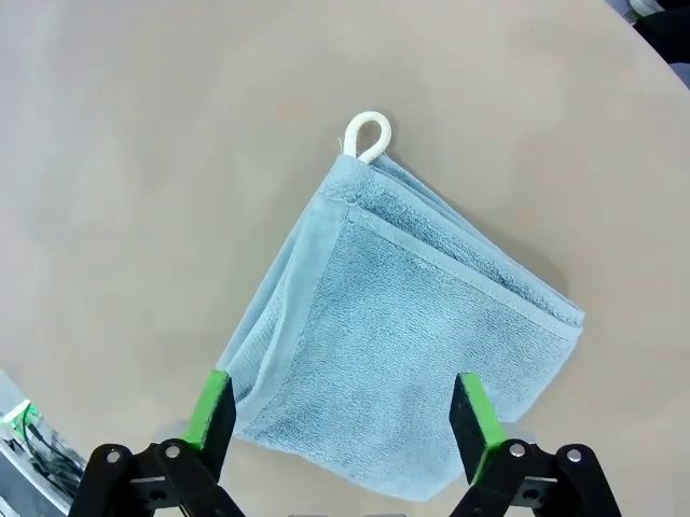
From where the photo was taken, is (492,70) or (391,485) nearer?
(492,70)

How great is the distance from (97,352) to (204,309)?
0.128 m

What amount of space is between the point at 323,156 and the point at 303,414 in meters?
0.161

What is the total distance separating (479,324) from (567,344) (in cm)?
5.8

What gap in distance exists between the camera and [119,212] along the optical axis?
0.245 meters

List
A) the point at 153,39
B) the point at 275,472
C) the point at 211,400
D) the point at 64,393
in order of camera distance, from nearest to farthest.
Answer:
1. the point at 211,400
2. the point at 153,39
3. the point at 275,472
4. the point at 64,393

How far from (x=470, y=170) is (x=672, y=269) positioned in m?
0.155

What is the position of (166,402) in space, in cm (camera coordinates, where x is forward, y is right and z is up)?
(27.6, -14.3, -10.9)

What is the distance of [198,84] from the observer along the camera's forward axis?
216 mm

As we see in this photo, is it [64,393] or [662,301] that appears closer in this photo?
[662,301]

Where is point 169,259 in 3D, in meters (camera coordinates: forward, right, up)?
(0.245, -0.119, 0.005)

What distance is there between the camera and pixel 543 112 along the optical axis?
0.617 ft

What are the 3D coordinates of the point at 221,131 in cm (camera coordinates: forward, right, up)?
(22.0, -7.6, 8.1)

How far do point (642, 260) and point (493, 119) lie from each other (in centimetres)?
12.9

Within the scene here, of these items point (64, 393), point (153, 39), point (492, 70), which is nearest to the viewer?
point (492, 70)

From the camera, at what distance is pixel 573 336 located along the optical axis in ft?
0.669

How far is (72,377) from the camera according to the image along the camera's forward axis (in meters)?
0.295

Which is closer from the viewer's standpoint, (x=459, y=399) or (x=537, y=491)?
(x=537, y=491)

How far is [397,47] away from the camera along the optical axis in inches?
7.61

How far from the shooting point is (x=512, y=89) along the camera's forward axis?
0.188 m

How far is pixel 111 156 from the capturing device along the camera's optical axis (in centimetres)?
23.6

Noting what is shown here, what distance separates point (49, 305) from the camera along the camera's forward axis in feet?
0.920

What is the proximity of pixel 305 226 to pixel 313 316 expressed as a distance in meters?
0.052
